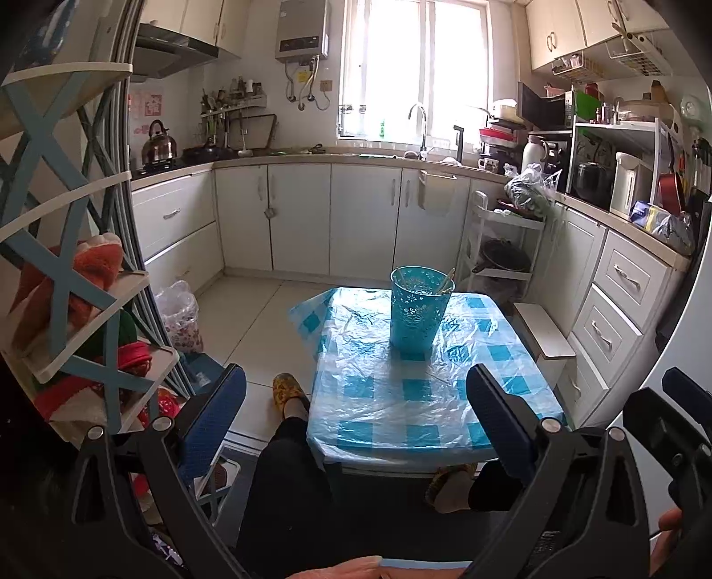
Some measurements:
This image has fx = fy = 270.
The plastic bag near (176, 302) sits ninety-eight centimetres from the camera.
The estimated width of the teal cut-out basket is eleven centimetres.
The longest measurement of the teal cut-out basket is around twenty centimetres.
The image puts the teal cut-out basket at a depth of fifty-four centimetres.
